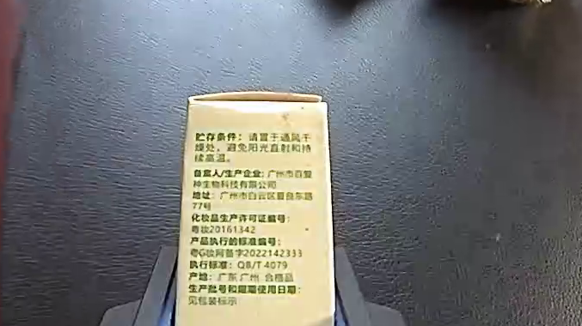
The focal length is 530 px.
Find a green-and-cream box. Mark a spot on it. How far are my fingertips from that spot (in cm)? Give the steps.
Where the fingertips would meet: at (250, 260), depth ≈ 13.1 cm
Green-and-cream box: at (254, 260), depth ≈ 9.7 cm
Ahead = object depth − fingertip depth = 9.7 − 13.1 = -3.4 cm
Right of the fingertips ≈ 0.1 cm
Down from the fingertips ≈ -0.9 cm
Distance = √(ahead² + right² + down²) = √((-3.4)² + 0.1² + (-0.9)²) = 3.5 cm
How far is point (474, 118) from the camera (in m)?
0.23
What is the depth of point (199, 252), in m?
0.10
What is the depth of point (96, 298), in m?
0.17
